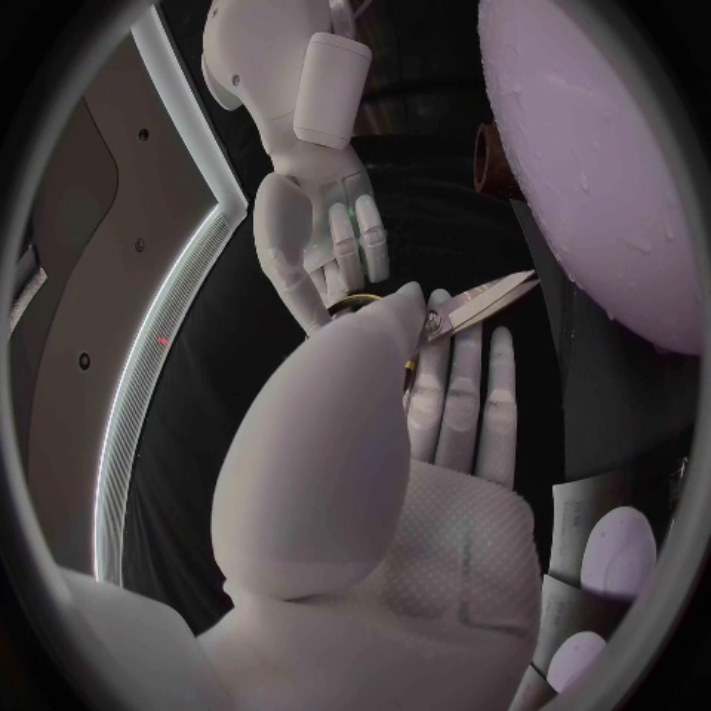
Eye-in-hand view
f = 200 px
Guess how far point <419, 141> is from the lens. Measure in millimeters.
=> 770 mm.
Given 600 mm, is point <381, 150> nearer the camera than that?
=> No.
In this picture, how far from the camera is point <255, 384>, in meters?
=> 0.679 m.
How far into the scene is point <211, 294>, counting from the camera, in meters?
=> 0.969 m.
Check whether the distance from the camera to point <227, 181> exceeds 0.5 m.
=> Yes.
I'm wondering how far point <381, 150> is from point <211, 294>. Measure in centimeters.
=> 115.6 cm.
